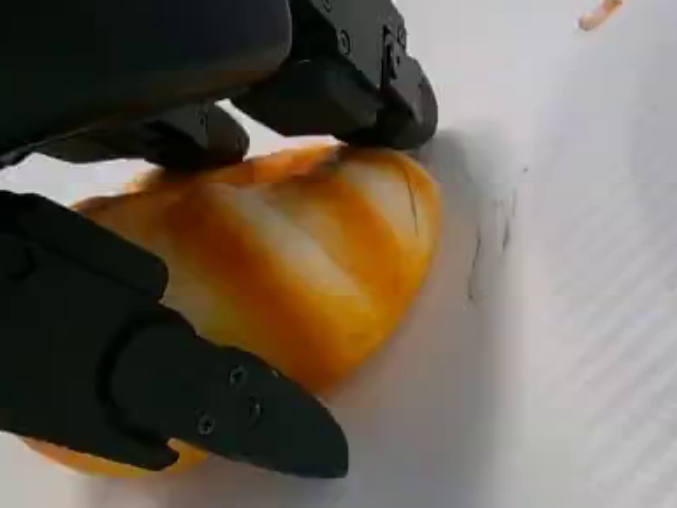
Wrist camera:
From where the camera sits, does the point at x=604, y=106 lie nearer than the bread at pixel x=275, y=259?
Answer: no
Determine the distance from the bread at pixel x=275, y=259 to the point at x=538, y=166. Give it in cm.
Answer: Just about 6.6 cm.
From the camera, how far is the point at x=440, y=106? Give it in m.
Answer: About 0.185 m from the camera.
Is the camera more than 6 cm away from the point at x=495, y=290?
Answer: yes
